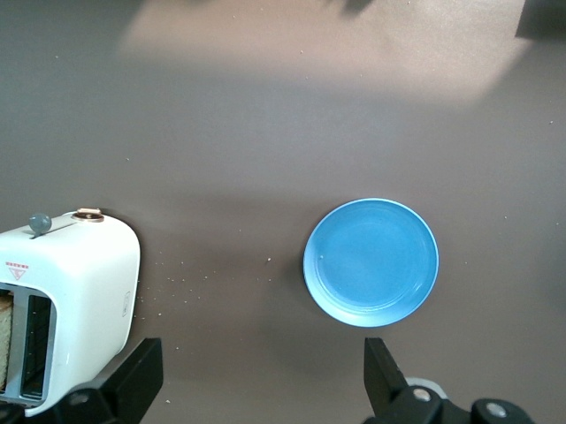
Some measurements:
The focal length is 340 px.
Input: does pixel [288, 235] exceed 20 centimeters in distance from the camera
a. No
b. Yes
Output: b
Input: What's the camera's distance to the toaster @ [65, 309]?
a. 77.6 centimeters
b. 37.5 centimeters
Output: b
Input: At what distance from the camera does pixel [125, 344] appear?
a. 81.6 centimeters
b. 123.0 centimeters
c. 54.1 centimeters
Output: c
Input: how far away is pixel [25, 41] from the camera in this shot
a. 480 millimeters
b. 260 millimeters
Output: a
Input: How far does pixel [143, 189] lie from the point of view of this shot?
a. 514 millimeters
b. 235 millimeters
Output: a
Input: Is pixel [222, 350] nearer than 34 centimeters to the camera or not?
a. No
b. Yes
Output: a
